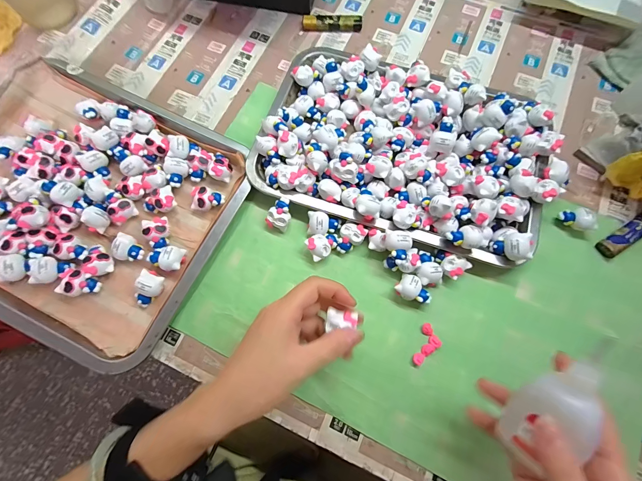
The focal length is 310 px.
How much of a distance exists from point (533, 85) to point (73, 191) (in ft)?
1.809

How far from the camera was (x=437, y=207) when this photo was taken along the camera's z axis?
30.0 cm

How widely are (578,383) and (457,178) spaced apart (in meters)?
0.198

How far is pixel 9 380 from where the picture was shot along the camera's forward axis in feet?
3.291

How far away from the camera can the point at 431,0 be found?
0.440 m

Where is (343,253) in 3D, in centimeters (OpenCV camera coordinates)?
(2.3, 1.4, 32.5)

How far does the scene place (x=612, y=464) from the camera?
178 millimetres

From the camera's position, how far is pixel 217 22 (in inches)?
16.83

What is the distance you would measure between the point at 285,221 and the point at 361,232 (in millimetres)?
79

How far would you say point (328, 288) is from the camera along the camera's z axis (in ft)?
0.771

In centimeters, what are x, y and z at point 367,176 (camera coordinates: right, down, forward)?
(4.9, -6.9, 33.2)

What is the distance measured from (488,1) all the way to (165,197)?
509 millimetres

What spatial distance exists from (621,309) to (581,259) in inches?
2.25

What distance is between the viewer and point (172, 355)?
297mm

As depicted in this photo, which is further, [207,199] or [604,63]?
[604,63]

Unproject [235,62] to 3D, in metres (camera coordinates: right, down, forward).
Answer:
(-0.113, -0.234, 0.404)

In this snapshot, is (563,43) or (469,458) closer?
(469,458)

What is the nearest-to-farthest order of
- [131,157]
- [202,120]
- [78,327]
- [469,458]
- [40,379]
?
[469,458]
[78,327]
[131,157]
[202,120]
[40,379]

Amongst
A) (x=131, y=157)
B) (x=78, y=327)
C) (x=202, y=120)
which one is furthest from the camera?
(x=202, y=120)

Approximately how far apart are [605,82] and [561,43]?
0.077 m

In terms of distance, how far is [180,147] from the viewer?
1.113 feet

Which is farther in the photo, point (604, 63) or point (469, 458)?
point (604, 63)

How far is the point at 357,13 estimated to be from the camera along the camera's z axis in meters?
0.433
